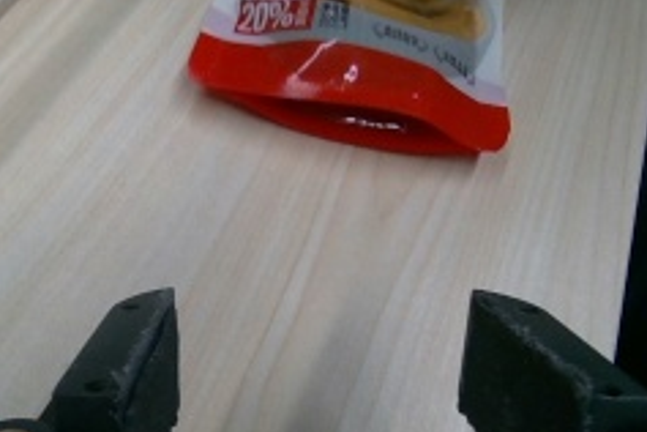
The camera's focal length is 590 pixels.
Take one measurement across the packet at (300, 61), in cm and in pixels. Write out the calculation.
Real size: about 9.8 cm
Endpoints: (189, 61), (500, 61)
Size in pixels = 500 - 189 = 311 px
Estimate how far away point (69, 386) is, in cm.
7.2
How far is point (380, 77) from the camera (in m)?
0.163
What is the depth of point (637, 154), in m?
0.183
